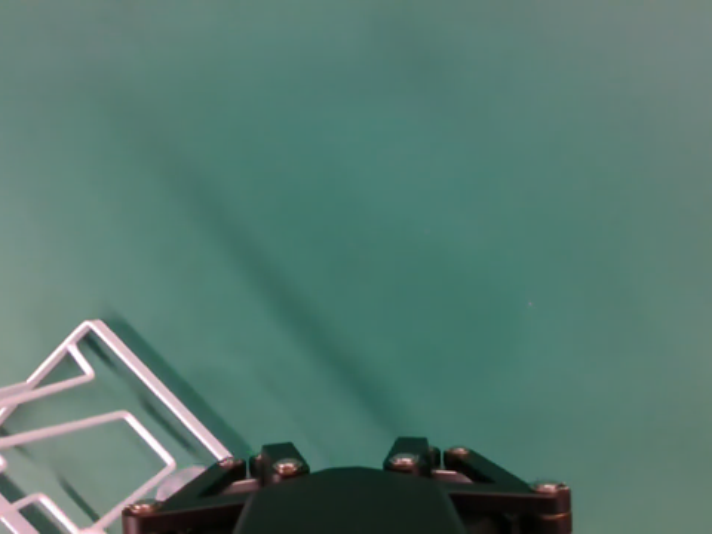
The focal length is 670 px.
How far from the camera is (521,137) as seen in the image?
406 mm

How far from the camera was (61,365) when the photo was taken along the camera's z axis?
43.3 centimetres

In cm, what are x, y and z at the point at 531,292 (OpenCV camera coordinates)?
(10.6, 1.6, 40.5)

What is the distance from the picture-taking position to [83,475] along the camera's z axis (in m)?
0.433

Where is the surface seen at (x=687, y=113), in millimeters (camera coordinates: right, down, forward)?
(194, -90, 397)

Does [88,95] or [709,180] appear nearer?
[709,180]

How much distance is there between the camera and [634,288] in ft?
1.308

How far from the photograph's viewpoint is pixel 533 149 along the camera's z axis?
40.5 centimetres

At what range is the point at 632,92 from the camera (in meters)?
0.400

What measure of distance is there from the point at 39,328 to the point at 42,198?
0.085 meters

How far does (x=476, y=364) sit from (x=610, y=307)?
8.5 centimetres

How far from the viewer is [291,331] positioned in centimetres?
41.9

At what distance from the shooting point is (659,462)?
15.63 inches

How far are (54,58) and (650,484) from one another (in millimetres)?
455

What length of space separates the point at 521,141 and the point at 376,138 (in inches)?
3.45

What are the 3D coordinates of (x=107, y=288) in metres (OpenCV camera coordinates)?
(-0.160, 0.014, 0.432)

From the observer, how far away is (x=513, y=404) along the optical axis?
406 mm

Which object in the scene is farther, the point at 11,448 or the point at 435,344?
the point at 11,448

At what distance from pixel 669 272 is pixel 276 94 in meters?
0.260

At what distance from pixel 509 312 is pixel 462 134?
0.367ft
